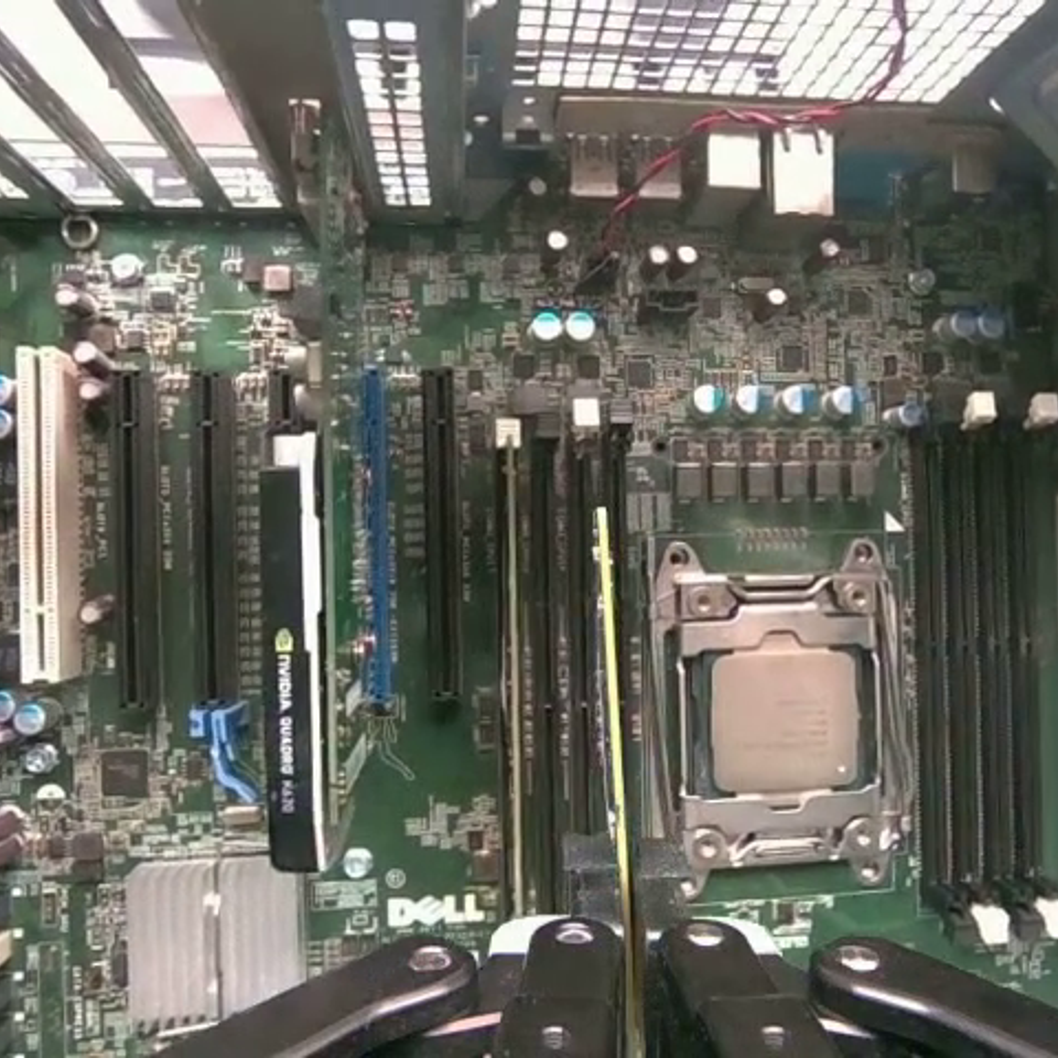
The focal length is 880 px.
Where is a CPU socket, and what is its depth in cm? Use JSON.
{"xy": [787, 728], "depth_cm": 25.0}
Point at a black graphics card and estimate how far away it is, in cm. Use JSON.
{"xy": [298, 662], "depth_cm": 17.3}
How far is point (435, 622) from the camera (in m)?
0.239
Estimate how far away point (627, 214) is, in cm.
24.4
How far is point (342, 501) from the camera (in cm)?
18.5
